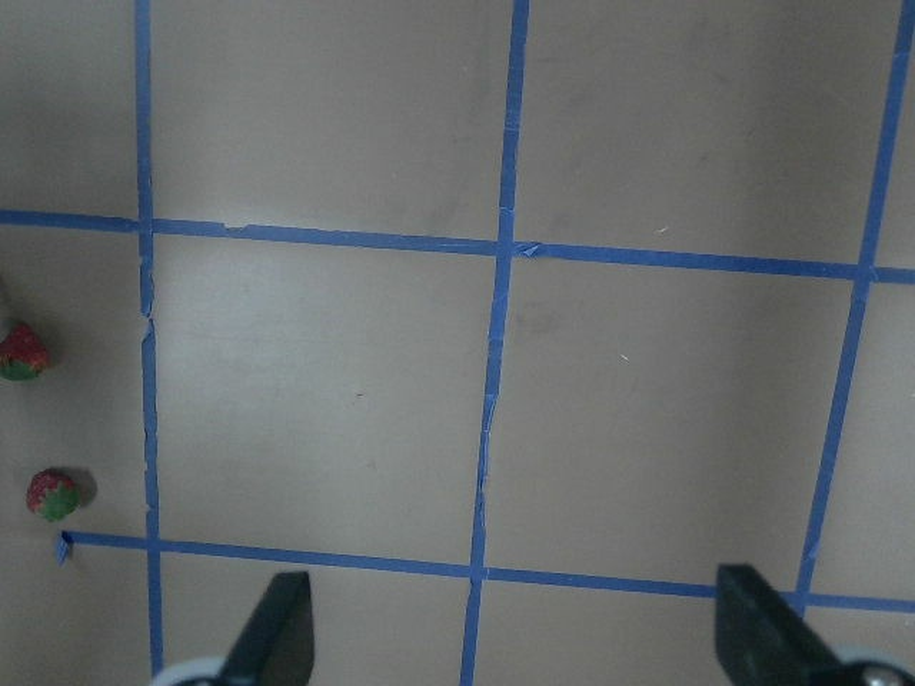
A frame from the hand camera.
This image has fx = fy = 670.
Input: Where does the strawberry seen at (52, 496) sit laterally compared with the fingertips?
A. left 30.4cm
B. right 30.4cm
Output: A
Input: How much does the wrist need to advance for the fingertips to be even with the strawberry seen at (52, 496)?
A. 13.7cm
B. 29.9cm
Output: B
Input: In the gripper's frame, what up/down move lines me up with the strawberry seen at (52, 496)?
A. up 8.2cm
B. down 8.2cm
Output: B
